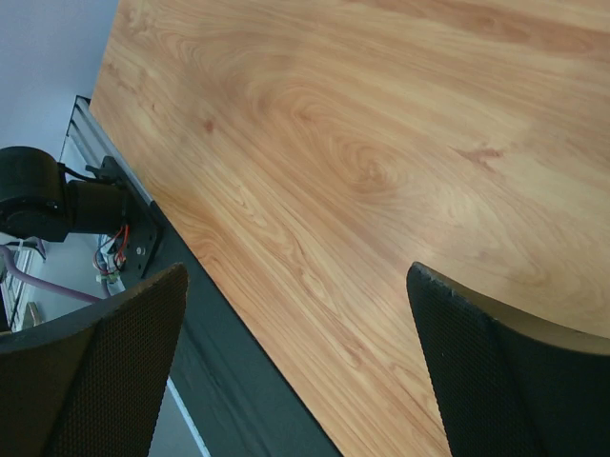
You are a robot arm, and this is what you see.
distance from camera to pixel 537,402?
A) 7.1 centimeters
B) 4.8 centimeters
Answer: A)
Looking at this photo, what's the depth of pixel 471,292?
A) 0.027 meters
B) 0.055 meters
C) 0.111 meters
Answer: C)
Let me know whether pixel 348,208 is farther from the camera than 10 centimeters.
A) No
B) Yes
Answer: B)
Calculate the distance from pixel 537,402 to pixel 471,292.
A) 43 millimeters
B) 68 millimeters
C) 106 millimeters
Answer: A)
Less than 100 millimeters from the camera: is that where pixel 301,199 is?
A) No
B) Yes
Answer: A)
